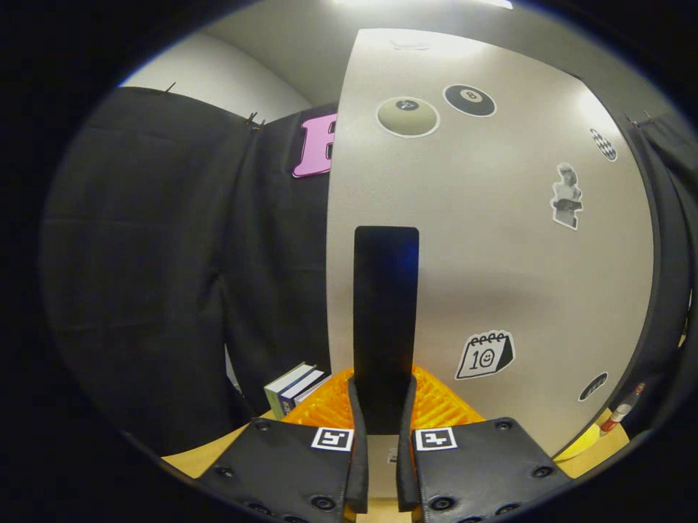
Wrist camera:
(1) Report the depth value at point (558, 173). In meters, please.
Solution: ~0.127 m
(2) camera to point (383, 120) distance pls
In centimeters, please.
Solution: ~15.6 cm
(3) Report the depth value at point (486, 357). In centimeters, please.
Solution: ~14.3 cm
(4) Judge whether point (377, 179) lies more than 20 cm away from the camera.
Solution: no
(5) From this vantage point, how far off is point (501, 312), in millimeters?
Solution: ~142 mm
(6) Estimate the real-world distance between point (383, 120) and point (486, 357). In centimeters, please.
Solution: ~22.6 cm
